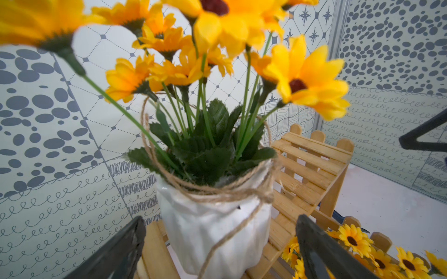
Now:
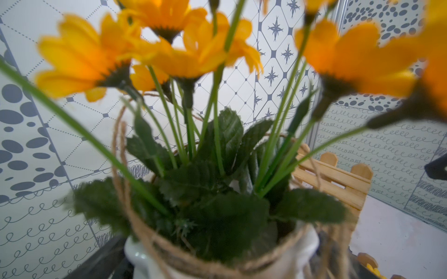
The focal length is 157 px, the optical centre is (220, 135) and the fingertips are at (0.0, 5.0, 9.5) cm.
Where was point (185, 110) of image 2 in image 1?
[184, 103]
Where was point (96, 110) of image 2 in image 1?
[128, 107]
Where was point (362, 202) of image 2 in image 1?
[339, 169]
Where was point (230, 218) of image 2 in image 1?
[214, 167]
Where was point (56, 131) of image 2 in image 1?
[93, 122]
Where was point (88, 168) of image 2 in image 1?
[118, 151]
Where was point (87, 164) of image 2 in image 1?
[116, 148]
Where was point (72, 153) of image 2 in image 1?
[105, 139]
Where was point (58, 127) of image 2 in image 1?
[95, 119]
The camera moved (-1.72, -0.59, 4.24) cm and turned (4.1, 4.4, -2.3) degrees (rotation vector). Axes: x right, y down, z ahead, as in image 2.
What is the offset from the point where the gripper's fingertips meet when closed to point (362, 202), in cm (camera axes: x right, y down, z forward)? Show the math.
Match in image 1: (339, 169)
Lens distortion: small
Without the rotation = (339, 169) rotated by (-4.1, -4.4, 2.3) degrees = (321, 183)
Parallax in x = 321 − 362 = -41 px
Pixels from centre = 321 − 220 = 101 px
Depth = (focal length × move right − pixels from centre × move ahead) ÷ parallax = (157 × (-1.72) − 101 × 4.24) ÷ (-41) = (-270.04 − 428.24) ÷ (-41) = -698.28 ÷ (-41) = 17.0 cm
Right of the camera ≈ 15.4 cm
Down from the camera ≈ 6.8 cm
Offset = (right, down, depth) − fingertips = (15.4, 6.8, 17.0) − (0.0, 5.0, 9.5) = (15.4, 1.8, 7.5) cm
Would the fingertips close on that exact spot? no
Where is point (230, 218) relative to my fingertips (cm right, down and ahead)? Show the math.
Match in image 1: (214, 167)
Lens distortion: small
Without the rotation = (214, 167) rotated by (-4.1, -4.4, 2.3) degrees = (200, 179)
Parallax in y = 179 − 218 = -39 px
Pixels from centre = 179 − 135 = 44 px
Depth = (focal length × move down − pixels from centre × move ahead) ÷ parallax = (157 × (-0.59) − 44 × 4.24) ÷ (-39) = (-92.63 − 186.56) ÷ (-39) = -279.19 ÷ (-39) = 7.2 cm
Right of the camera ≈ 0.5 cm
Down from the camera ≈ 3.6 cm
Offset = (right, down, depth) − fingertips = (0.5, 3.6, 7.2) − (0.0, 5.0, 9.5) = (0.5, -1.4, -2.3) cm
Would the fingertips close on that exact spot? no
